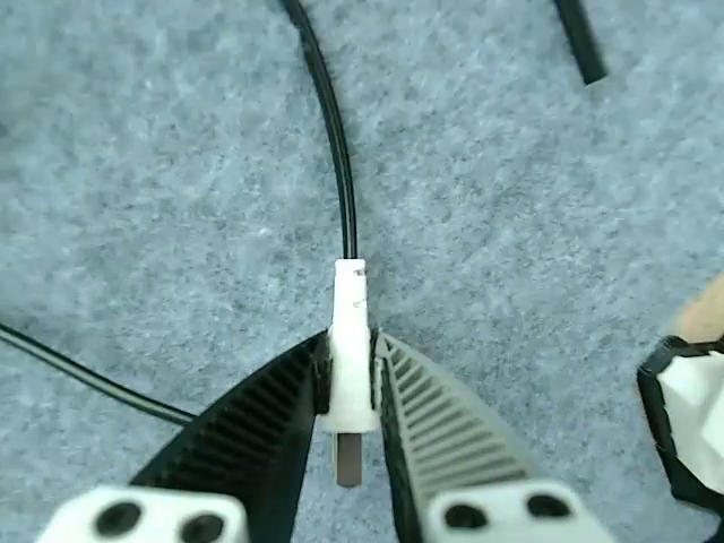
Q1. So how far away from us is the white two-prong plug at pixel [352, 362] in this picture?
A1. I'd estimate 0.124 meters.

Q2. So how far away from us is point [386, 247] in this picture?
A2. I'd estimate 0.135 meters.

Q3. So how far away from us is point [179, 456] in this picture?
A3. I'd estimate 0.086 meters.

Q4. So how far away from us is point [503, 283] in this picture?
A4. I'd estimate 0.147 meters.

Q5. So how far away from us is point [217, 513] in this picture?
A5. I'd estimate 0.071 meters.

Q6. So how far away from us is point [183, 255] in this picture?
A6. I'd estimate 0.126 meters.

